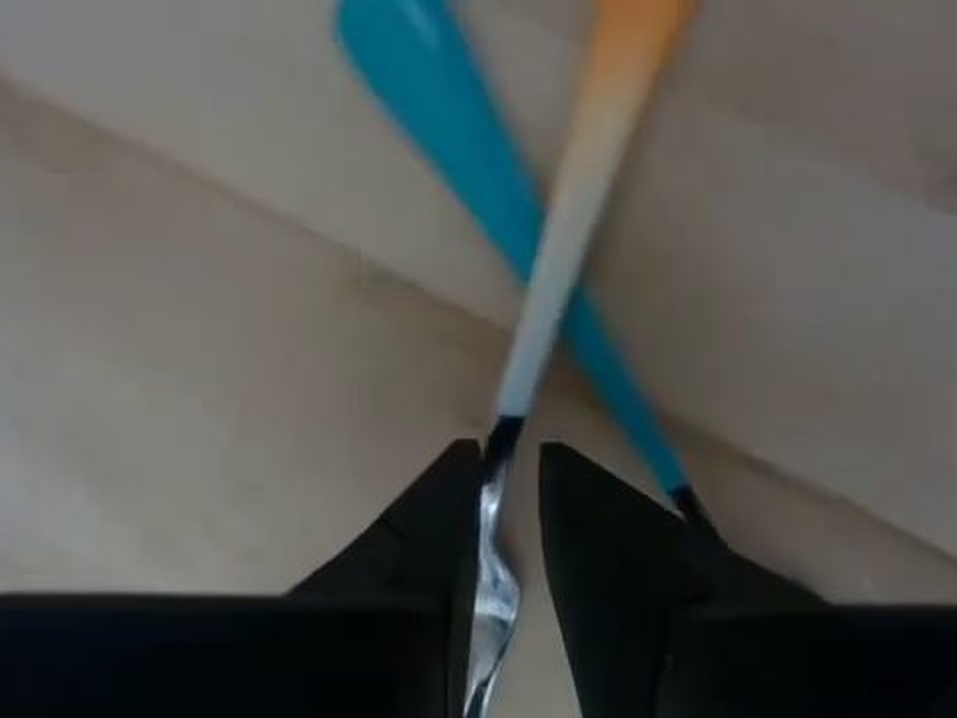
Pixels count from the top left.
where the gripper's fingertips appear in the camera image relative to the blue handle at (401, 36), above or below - below
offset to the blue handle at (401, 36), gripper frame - left 0.020 m, up 0.070 m and forward 0.021 m
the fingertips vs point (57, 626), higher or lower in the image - higher
